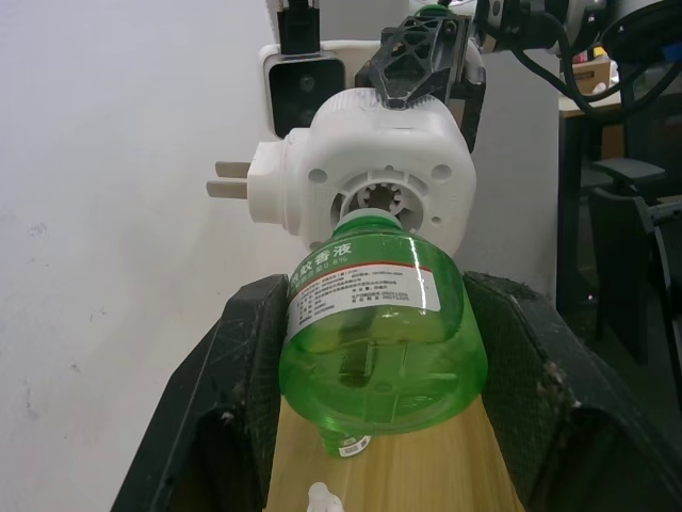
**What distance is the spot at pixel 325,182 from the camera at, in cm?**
12.1 centimetres.

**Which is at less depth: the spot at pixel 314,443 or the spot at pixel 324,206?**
The spot at pixel 324,206.

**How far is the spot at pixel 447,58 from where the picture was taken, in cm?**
14.1 centimetres.

